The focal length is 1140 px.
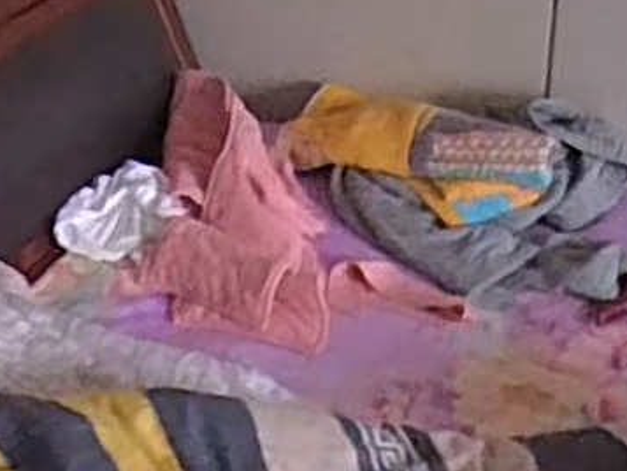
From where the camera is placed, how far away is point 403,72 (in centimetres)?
163.1

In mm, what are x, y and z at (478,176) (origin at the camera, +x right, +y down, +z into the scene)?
(202, -73, 1434)

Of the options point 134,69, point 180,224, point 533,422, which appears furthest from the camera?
point 134,69

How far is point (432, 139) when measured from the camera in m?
1.46

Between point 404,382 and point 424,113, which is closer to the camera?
point 404,382

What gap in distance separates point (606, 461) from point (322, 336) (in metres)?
0.38

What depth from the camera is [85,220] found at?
4.577 feet

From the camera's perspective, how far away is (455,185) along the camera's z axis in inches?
56.57

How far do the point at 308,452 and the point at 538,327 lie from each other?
15.77 inches

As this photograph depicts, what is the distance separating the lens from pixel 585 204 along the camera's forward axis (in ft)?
4.84

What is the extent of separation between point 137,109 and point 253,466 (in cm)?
75.1

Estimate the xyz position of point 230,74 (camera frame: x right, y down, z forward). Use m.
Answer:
(-0.124, -0.241, 1.706)

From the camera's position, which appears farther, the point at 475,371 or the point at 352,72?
the point at 352,72

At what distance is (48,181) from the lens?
143.3 cm

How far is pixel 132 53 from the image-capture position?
1553 millimetres

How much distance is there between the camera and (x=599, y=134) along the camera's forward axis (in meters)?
1.49

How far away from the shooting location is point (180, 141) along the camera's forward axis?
1.52m

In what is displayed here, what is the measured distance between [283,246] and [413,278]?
160 millimetres

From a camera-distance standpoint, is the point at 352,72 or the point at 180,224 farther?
the point at 352,72

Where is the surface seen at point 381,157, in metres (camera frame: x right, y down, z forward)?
(0.087, -0.101, 1.483)

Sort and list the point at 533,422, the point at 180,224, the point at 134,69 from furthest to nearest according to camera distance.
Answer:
the point at 134,69 → the point at 180,224 → the point at 533,422

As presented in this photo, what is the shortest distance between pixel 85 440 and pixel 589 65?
0.89 m

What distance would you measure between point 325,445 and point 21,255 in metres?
0.52
